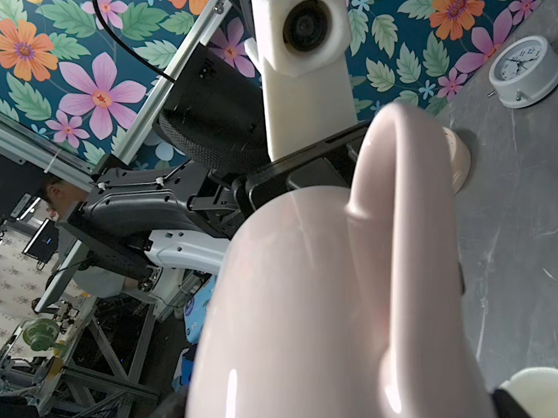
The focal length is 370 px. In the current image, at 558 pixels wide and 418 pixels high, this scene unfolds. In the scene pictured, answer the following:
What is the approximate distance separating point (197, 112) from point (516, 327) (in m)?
0.360

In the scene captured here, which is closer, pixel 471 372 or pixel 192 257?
pixel 471 372

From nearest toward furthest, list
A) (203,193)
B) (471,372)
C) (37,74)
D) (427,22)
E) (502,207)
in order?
(471,372) → (203,193) → (502,207) → (427,22) → (37,74)

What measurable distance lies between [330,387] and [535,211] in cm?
42.7

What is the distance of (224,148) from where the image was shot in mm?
250

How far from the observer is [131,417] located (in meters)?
3.537

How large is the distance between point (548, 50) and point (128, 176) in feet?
1.739

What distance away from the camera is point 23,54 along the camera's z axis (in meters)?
0.648

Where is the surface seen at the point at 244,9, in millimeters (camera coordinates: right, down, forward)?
(-13, -76, 151)

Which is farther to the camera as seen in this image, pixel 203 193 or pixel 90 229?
pixel 90 229

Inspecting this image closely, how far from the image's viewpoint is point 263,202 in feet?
0.588

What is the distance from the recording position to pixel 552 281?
0.340 m

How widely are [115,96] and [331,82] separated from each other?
0.602 metres

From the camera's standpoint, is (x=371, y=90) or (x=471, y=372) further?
(x=371, y=90)

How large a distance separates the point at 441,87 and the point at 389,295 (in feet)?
2.322

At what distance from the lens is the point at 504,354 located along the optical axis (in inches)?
13.82

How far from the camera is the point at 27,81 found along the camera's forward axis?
0.669 meters

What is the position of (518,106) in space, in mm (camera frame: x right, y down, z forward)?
(335, -134, 465)

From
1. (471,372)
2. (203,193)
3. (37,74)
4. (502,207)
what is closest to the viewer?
(471,372)

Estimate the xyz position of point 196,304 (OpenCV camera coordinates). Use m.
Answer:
(-0.191, 0.219, 0.953)

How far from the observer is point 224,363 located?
8.6 centimetres

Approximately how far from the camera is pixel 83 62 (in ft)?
2.142

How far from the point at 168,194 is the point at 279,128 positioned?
0.681 ft
